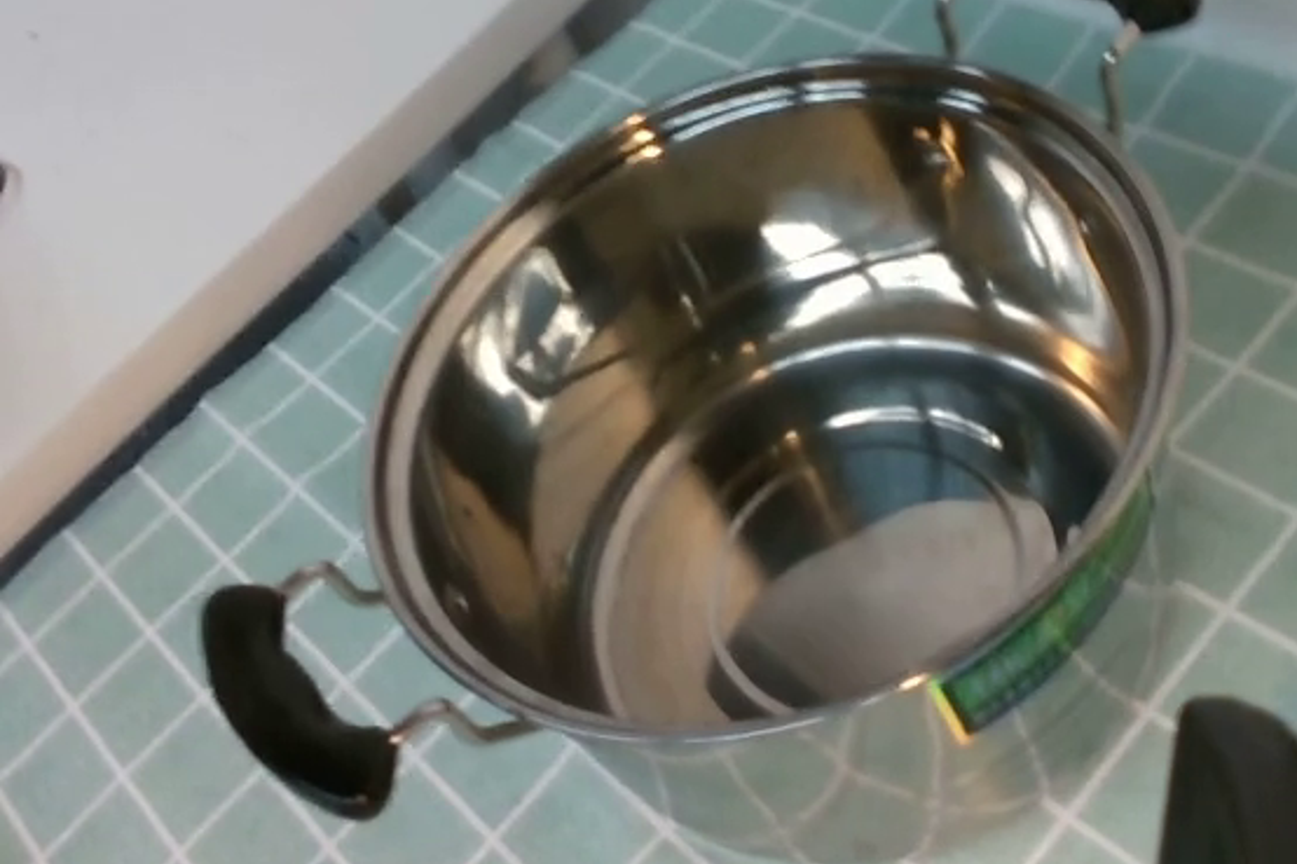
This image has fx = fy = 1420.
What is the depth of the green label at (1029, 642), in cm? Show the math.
Actual size ≈ 6.9 cm
Edge pixels: (949, 717), (1144, 535)
Size in the image = √((1144 − 949)² + (717 − 535)²) = 267 px
Depth = focal length × actual size / size in the image = 1420 × 6.9 / 267 = 36.7 cm
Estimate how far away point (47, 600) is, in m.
0.584
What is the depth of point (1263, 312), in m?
0.487
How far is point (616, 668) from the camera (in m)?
0.467
